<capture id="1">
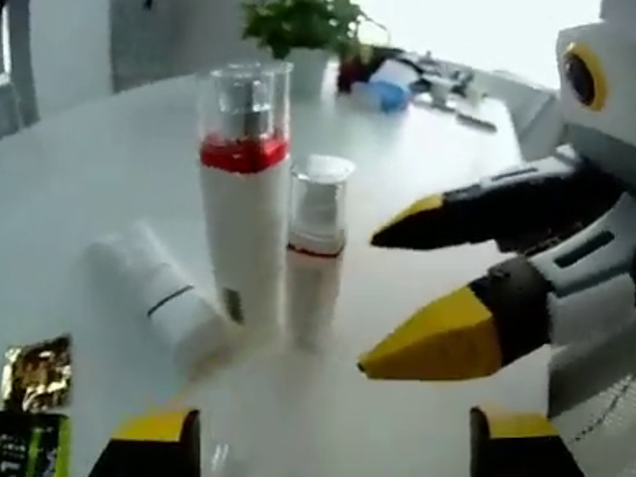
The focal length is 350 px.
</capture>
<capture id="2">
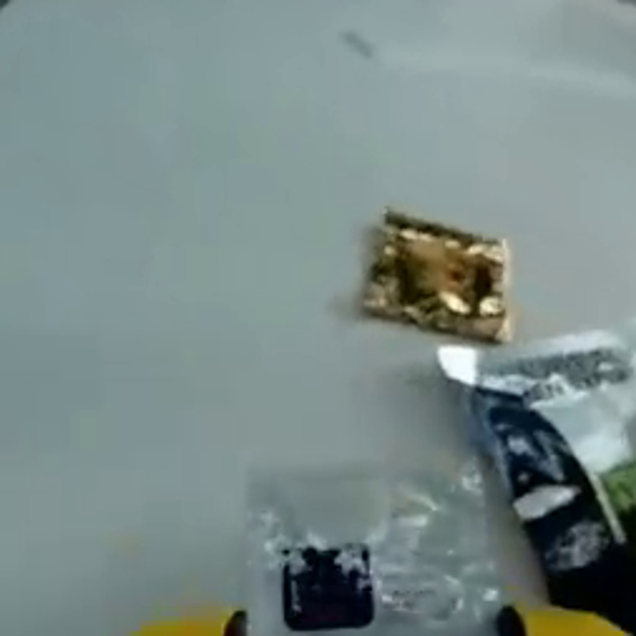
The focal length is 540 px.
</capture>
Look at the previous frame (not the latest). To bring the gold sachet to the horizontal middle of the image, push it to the right.
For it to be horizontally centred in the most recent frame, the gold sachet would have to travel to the left.
